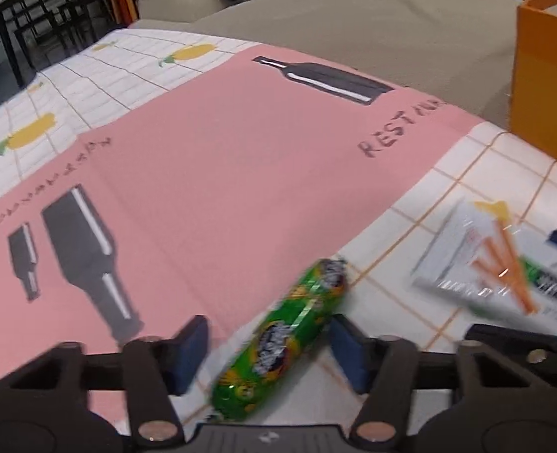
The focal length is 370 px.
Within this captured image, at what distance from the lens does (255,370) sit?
133 mm

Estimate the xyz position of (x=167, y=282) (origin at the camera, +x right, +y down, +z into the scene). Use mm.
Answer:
(-63, 32, 203)

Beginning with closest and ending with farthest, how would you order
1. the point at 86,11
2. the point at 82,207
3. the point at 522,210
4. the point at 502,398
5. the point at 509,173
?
1. the point at 502,398
2. the point at 522,210
3. the point at 509,173
4. the point at 82,207
5. the point at 86,11

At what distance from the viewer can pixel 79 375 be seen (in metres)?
0.075

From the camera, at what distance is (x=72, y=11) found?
2.498 meters

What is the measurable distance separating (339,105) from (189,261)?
0.187 meters

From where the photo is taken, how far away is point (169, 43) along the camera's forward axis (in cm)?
52.7

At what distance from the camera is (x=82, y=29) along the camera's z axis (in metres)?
2.693

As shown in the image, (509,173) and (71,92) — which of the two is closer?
(509,173)

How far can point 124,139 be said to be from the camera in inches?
12.85

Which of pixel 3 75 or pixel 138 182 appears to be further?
pixel 3 75

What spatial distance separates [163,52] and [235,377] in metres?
0.519

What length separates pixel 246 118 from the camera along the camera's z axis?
311 mm

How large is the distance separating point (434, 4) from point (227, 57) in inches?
14.32

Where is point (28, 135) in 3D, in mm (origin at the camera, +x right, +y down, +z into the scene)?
(-333, -124, 404)

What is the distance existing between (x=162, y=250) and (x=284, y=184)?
3.52 inches

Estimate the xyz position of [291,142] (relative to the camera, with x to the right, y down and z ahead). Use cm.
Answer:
(1.0, -6.3, 27.5)

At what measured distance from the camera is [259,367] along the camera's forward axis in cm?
13.4

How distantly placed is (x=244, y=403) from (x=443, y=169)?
0.630ft

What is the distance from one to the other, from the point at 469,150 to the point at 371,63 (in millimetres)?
178

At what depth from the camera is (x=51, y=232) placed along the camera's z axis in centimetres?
25.3

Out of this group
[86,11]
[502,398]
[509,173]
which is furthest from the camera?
[86,11]

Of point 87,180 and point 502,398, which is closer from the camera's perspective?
point 502,398
